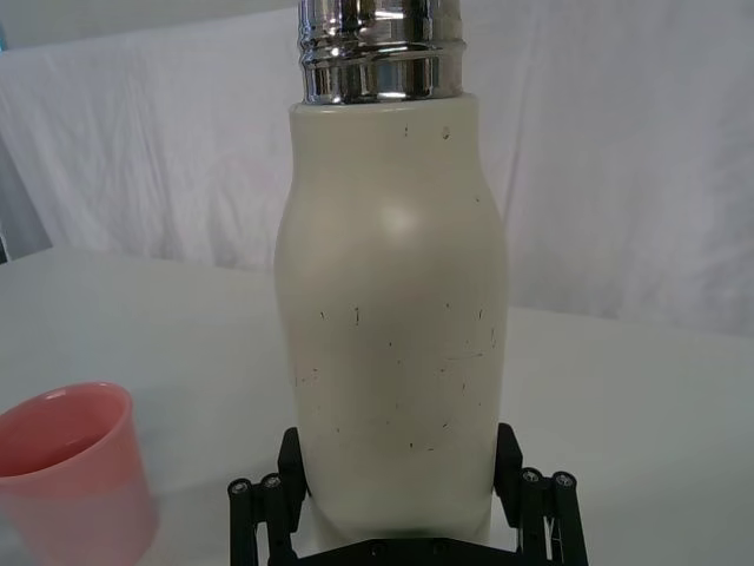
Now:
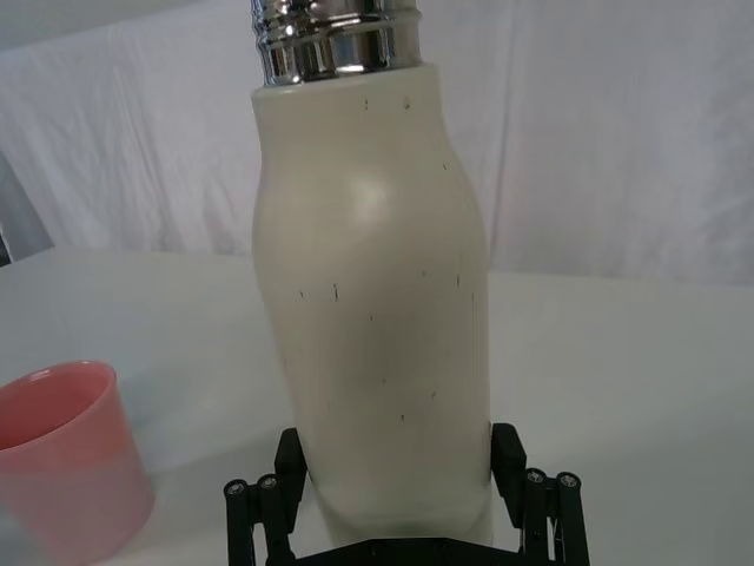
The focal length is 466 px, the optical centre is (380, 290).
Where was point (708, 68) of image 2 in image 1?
[712, 125]
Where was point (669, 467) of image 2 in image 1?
[665, 517]
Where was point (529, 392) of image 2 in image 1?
[529, 431]
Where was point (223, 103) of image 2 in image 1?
[236, 118]
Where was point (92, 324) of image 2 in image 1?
[92, 332]
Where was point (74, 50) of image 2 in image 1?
[90, 55]
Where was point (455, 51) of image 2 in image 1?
[470, 88]
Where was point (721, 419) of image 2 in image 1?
[715, 470]
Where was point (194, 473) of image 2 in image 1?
[198, 497]
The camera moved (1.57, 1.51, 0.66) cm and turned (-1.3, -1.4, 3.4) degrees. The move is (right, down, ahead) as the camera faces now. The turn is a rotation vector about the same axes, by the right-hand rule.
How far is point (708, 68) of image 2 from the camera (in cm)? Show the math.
In image 1: (712, 125)
Lens distortion: small
With the camera's turn undone = (712, 125) rotated by (1.3, 1.4, -3.4) degrees = (721, 90)
Shift in y = 90 - 68 = 22 px
Pixels from centre = 90 - 290 = -200 px
Depth = (focal length * move down - pixels from centre * move ahead) / shift = (466 * 1.51 - (-200) * 0.66) / 22 = (703.66 - (-132)) / 22 = 835.66 / 22 = 38.0 cm
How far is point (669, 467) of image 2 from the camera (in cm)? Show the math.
In image 1: (665, 517)
Lens distortion: small
With the camera's turn undone = (665, 517) rotated by (1.3, 1.4, -3.4) degrees = (691, 490)
Shift in y = 490 - 467 = 23 px
Pixels from centre = 490 - 290 = 200 px
Depth = (focal length * move down - pixels from centre * move ahead) / shift = (466 * 1.51 - 200 * 0.66) / 23 = (703.66 - 132) / 23 = 571.66 / 23 = 24.9 cm
